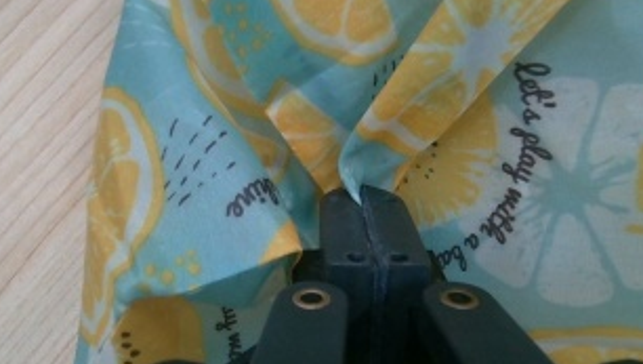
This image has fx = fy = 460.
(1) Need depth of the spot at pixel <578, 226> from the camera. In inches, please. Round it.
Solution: The spot at pixel <578, 226> sits about 4 inches away.
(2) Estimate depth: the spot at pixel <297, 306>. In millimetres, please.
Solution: Its depth is about 70 millimetres.
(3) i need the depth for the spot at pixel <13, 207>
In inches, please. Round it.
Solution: 5 inches from the camera.
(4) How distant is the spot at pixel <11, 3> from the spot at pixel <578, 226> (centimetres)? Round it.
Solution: They're about 19 centimetres apart.
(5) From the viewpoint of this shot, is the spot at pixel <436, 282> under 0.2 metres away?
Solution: Yep
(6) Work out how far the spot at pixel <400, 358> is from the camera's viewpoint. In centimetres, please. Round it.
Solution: Roughly 8 centimetres from the viewpoint.
